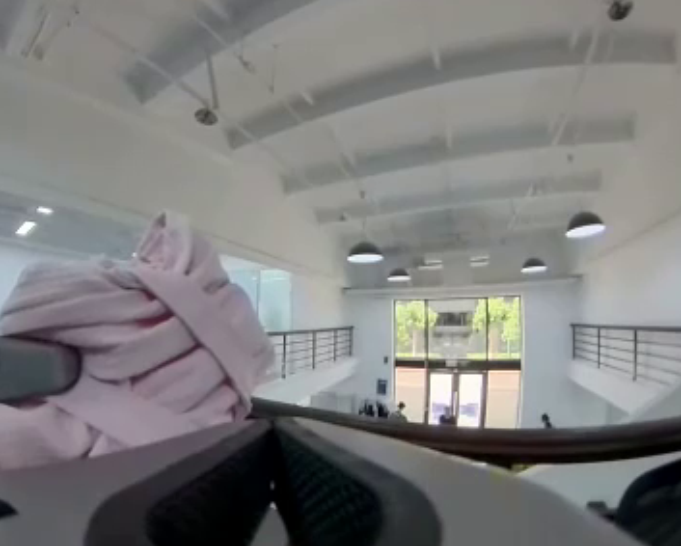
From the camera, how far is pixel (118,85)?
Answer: Approximately 206.6 centimeters.
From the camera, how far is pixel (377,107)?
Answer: Approximately 331.4 centimeters.
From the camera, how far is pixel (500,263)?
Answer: Approximately 639.1 centimeters.
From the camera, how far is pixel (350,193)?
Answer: Approximately 529.0 centimeters.
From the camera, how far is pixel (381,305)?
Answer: Approximately 697.2 centimeters.
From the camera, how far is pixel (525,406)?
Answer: Approximately 629.7 centimeters.
